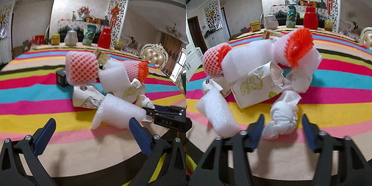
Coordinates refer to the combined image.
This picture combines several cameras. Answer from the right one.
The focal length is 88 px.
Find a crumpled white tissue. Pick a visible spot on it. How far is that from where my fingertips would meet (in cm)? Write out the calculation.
Where the fingertips would meet: pixel (284, 118), depth: about 12.9 cm
Crumpled white tissue: pixel (284, 114), depth: about 10.5 cm
Forward = object depth - fingertip depth = 10.5 - 12.9 = -2.4 cm
Right of the fingertips: about 0.0 cm
Down from the fingertips: about -1.2 cm
Distance = sqrt(forward^2 + right^2 + down^2) = sqrt((-2.4)^2 + 0.0^2 + (-1.2)^2) = 2.7 cm
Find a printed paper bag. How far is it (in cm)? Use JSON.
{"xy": [253, 87], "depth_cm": 13.7}
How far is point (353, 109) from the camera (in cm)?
13.4
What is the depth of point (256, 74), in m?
0.126
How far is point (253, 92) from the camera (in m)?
0.141
